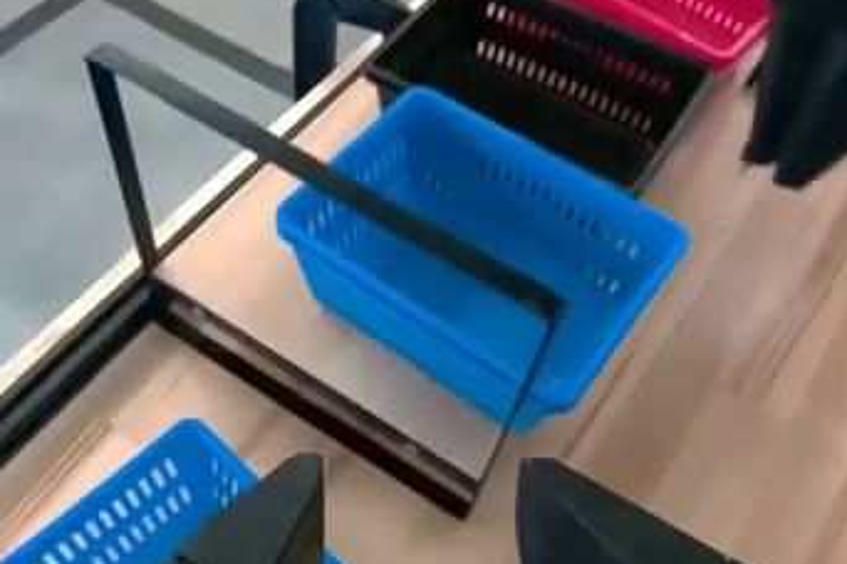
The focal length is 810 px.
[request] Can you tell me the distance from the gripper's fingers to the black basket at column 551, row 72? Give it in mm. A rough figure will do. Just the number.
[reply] 428
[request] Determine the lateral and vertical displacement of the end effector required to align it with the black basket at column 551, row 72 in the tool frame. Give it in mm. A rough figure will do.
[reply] 101 to the right; 52 up
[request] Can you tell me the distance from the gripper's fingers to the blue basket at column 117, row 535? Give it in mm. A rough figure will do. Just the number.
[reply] 292
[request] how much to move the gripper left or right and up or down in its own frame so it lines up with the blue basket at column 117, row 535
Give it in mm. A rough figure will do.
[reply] 123 to the left; 147 down
